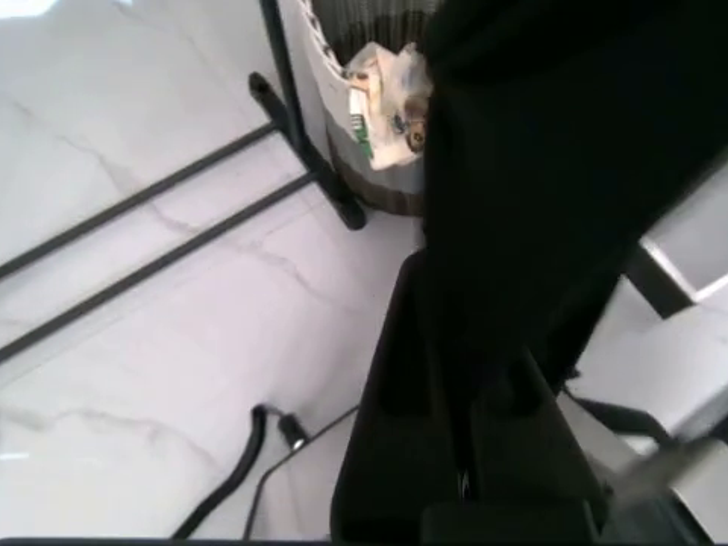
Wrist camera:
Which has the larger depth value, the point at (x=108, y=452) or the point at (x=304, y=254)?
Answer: point at (x=304, y=254)
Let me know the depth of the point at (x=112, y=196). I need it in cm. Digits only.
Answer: 96.5
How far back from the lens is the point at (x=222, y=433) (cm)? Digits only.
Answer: 79.8
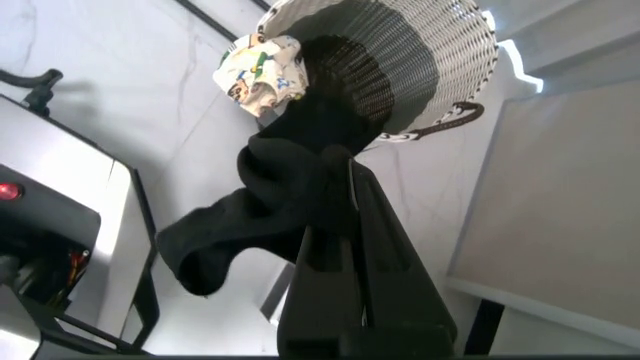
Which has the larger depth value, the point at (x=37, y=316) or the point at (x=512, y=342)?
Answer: point at (x=512, y=342)
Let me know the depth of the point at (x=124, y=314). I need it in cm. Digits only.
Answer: 56.8
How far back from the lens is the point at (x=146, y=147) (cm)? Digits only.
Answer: 80.2
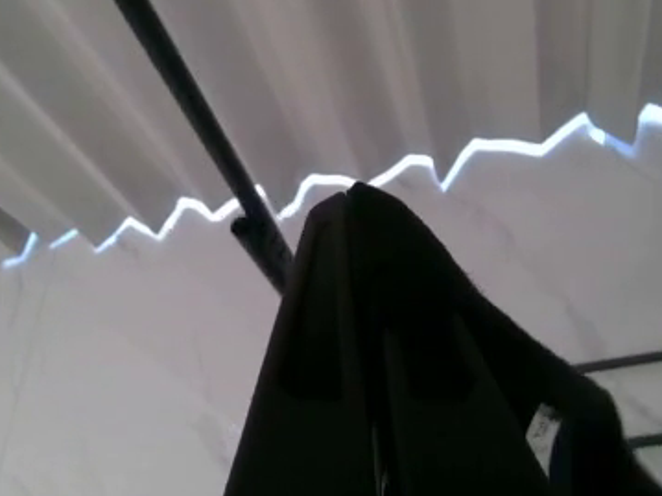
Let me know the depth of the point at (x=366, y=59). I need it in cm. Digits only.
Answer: 114.6
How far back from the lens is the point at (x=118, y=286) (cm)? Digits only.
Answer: 151.0
